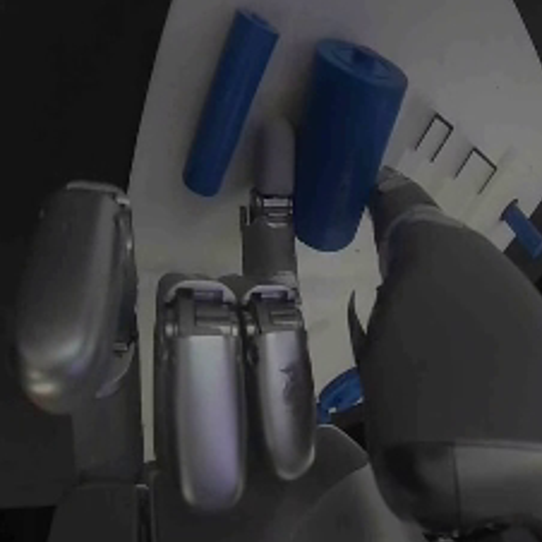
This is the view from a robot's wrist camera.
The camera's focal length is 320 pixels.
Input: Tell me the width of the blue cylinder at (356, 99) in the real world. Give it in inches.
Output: 1.1in.
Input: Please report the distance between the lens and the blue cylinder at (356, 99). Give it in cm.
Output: 9.6cm.
